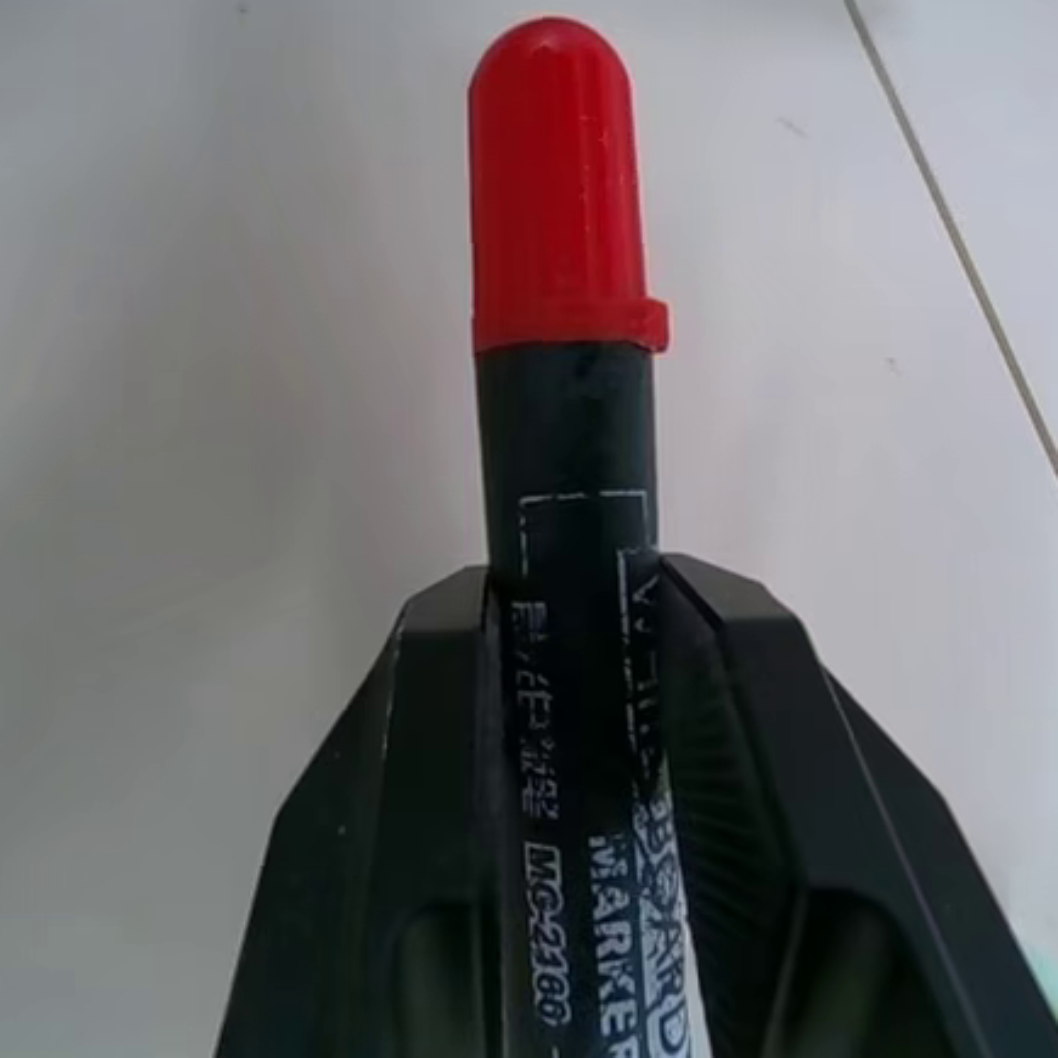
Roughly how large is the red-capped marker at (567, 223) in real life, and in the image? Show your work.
True size ≈ 3.1 cm
Edges: (562, 20), (571, 341)
Size in pixels = √((571 − 562)² + (341 − 20)²) = 321 px
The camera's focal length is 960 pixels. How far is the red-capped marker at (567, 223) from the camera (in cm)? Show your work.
Depth = focal length × true size / size in pixels = 960 × 3.1 / 321 = 9.3 cm
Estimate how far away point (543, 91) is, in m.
0.089
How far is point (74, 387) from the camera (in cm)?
12.3
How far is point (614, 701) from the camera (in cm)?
8.9
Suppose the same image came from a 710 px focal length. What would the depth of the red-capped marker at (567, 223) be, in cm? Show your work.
Depth = focal length × true size / size in pixels = 710 × 3.1 / 321 = 6.9 cm
